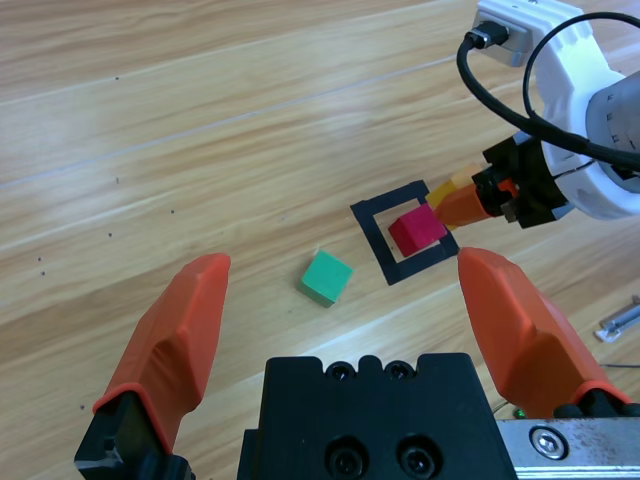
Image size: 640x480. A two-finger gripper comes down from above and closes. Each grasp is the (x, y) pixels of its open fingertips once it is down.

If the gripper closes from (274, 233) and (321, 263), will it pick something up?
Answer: No

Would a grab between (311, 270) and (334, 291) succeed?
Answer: No

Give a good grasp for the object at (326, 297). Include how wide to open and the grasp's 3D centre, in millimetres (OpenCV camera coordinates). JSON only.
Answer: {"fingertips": [[298, 266], [347, 297]], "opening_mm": 62, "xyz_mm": [4, 41, 419]}

